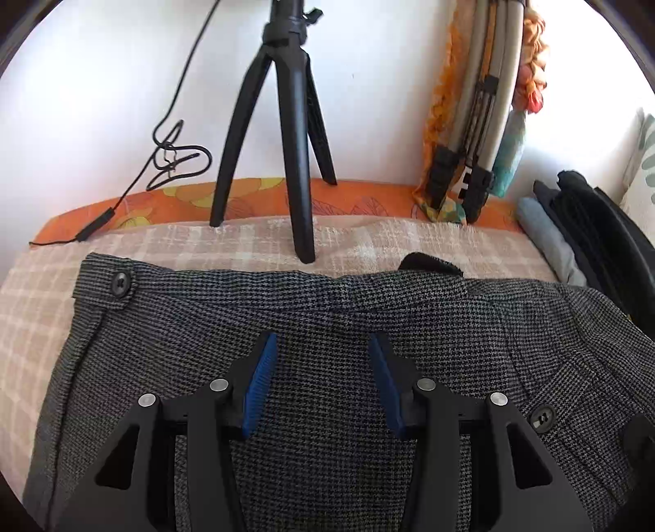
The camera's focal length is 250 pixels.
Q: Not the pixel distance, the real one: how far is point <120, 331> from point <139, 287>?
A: Roughly 3.0cm.
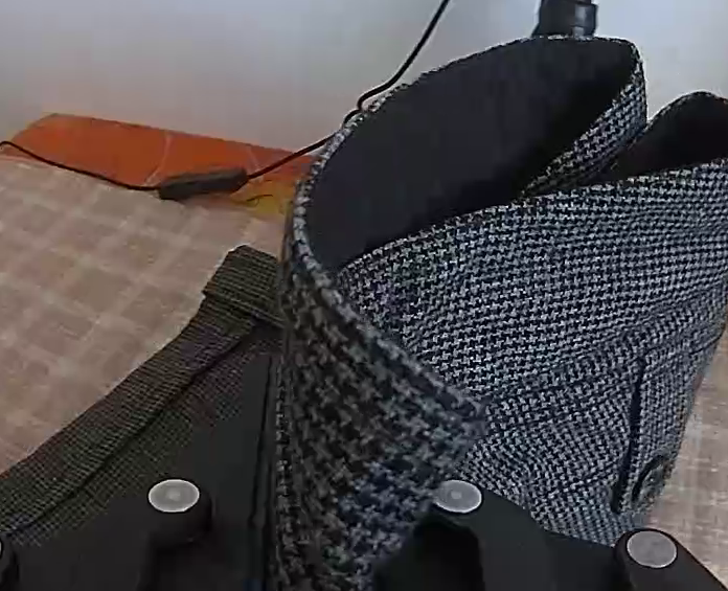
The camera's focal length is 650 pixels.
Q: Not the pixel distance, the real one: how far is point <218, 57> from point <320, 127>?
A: Roughly 9.7cm.
